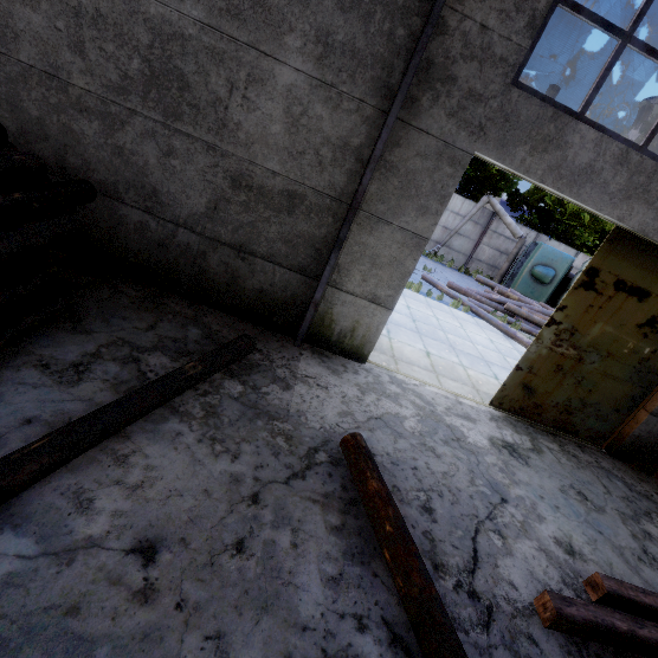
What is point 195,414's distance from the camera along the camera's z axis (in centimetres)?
437

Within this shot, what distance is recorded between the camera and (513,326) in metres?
14.4

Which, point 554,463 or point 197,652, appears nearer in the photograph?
point 197,652

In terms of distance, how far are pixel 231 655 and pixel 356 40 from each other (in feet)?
21.4

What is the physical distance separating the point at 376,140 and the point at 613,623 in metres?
6.34

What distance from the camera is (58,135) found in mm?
5592

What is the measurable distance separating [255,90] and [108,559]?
5566 mm

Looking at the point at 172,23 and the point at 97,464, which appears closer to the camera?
the point at 97,464

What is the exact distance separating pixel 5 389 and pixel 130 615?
2.50 m

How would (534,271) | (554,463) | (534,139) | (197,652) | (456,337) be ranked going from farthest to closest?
(534,271)
(456,337)
(554,463)
(534,139)
(197,652)

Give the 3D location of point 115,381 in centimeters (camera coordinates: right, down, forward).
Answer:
(-241, 59, 435)

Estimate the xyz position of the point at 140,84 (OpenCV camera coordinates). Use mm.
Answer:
(-2586, -3359, 5280)

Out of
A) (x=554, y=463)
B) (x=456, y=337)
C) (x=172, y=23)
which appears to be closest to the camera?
(x=172, y=23)

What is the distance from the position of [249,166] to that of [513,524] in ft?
20.1

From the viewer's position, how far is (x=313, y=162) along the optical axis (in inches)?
221

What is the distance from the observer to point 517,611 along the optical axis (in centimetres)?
373

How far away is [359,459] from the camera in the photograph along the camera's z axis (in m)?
4.32

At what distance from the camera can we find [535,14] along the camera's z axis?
4763 millimetres

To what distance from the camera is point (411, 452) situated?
5289mm

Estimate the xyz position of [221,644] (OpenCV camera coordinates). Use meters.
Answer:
(-0.74, 2.17, 2.63)

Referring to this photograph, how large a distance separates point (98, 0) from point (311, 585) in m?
7.14

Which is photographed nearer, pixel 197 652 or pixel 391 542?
pixel 197 652

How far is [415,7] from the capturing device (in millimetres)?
4788
